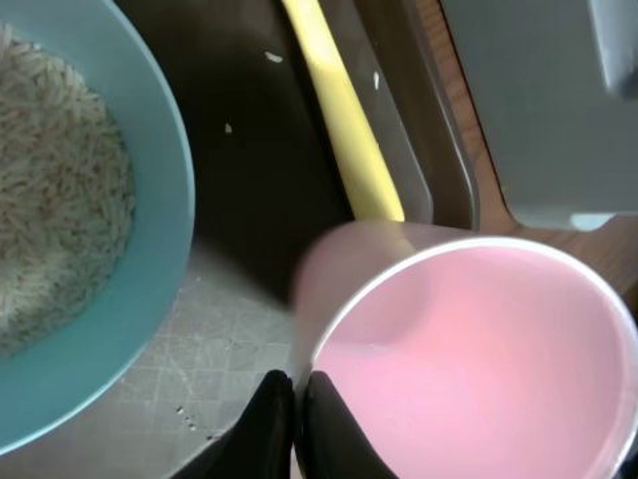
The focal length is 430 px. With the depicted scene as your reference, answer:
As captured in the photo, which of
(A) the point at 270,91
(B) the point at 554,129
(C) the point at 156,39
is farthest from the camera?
(B) the point at 554,129

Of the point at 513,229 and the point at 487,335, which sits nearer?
the point at 487,335

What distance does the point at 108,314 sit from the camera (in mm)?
118

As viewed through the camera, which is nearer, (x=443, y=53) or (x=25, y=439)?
(x=25, y=439)

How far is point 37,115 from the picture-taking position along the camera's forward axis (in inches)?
4.77

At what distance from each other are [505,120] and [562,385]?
4.77 inches

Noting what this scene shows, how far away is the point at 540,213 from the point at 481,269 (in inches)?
4.22

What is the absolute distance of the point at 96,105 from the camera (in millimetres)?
124

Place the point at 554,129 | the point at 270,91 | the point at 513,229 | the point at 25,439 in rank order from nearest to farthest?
the point at 25,439 < the point at 270,91 < the point at 554,129 < the point at 513,229

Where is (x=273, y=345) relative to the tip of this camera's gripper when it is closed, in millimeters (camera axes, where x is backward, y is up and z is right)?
(-80, -9, -12)

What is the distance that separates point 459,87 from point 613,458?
0.150 m

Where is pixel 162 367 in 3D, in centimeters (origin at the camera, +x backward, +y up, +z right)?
(-15.4, -4.7, -5.7)

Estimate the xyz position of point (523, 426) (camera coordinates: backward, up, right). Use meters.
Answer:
(-0.122, -0.051, 0.056)

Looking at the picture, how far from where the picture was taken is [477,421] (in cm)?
12.9

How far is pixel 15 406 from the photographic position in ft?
0.339

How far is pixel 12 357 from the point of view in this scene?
0.380 feet

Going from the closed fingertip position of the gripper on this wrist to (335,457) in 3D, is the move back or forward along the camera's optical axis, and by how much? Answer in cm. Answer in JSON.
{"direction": "back", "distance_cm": 3.6}

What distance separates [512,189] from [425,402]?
12.4cm

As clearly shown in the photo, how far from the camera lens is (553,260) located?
101 millimetres

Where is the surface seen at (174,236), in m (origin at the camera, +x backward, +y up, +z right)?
(-0.106, 0.001, -0.036)

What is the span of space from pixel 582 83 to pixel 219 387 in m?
0.178

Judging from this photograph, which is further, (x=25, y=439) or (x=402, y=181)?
(x=402, y=181)

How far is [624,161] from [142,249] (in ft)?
0.574

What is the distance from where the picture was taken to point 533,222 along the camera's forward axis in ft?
0.739

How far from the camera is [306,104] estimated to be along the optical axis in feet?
0.533

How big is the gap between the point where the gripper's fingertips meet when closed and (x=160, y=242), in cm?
5.1

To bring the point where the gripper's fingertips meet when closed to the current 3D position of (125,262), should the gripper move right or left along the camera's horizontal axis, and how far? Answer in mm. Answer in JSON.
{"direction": "left", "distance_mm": 50}
